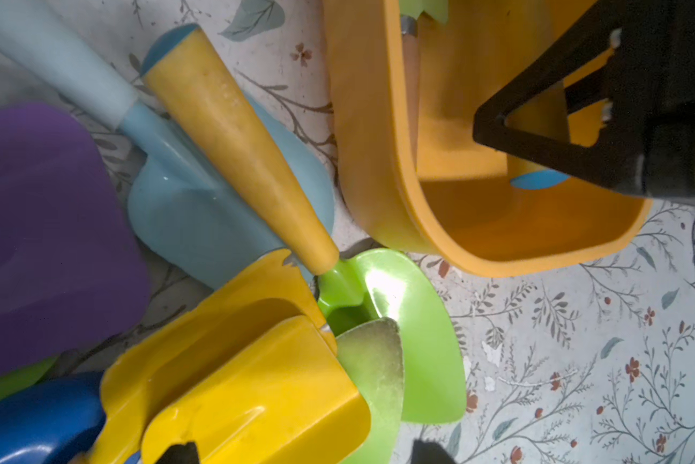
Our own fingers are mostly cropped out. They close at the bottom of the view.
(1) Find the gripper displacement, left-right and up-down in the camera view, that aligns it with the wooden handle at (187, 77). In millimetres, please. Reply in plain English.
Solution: Adjust 35 mm left and 84 mm up.
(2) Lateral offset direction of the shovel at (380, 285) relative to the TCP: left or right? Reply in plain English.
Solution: That's right.
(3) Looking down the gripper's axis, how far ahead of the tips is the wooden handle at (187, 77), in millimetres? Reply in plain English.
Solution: 62 mm along the approach axis.
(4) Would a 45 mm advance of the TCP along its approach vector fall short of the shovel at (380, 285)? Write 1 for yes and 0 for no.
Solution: 1
